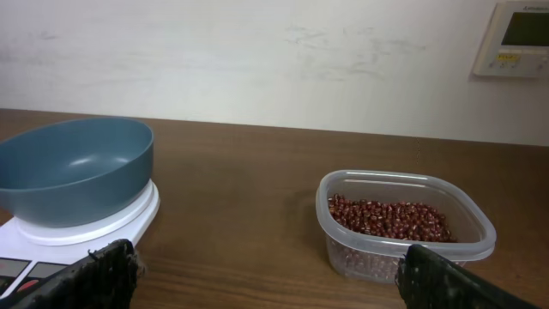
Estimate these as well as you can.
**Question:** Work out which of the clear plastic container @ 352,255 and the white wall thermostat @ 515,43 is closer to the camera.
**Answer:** clear plastic container

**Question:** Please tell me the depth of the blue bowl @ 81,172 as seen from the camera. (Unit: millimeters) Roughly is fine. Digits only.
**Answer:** 372

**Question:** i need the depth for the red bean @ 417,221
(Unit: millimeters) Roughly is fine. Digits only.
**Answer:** 304

